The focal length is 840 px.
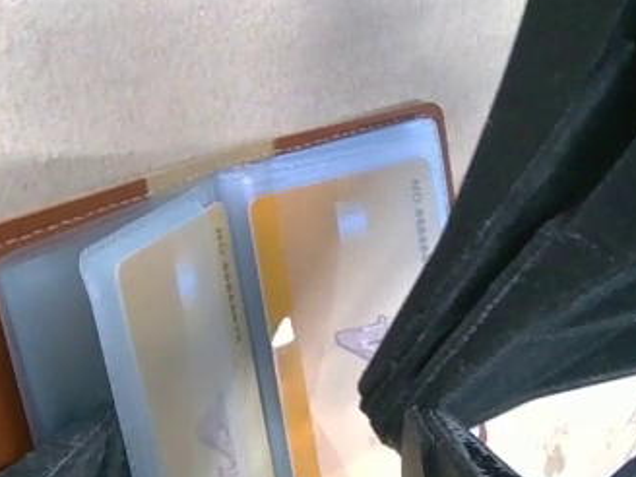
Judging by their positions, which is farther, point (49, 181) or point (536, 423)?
point (536, 423)

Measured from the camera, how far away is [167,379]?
14.2 centimetres

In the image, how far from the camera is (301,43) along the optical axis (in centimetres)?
20.5

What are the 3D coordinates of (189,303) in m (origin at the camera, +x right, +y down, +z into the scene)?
(-0.024, 0.012, 0.153)

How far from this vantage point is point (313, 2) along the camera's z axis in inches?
8.13

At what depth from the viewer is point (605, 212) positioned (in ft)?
0.39

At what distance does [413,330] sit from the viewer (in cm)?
14.9

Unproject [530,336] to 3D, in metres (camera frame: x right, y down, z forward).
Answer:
(0.035, 0.016, 0.136)

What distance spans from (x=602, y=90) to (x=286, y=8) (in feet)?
0.33

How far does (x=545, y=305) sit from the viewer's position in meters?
0.13

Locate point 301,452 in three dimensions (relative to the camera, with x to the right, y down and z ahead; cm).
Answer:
(-0.4, 4.9, 18.8)

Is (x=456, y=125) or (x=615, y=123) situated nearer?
(x=615, y=123)

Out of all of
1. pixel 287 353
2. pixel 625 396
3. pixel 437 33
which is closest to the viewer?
pixel 287 353

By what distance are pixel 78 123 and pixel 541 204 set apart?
0.303 feet

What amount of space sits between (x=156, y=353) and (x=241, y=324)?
0.04 meters

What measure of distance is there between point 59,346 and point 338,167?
8.2 cm

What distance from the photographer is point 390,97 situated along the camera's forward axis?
0.23 m

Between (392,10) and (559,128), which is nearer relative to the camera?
(559,128)

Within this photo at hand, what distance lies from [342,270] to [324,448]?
42 mm

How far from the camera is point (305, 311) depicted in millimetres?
187

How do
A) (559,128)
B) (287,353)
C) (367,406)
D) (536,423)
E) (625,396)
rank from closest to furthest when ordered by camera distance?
(559,128)
(367,406)
(287,353)
(536,423)
(625,396)

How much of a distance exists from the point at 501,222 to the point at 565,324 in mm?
21

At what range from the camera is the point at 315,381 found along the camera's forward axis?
190 mm
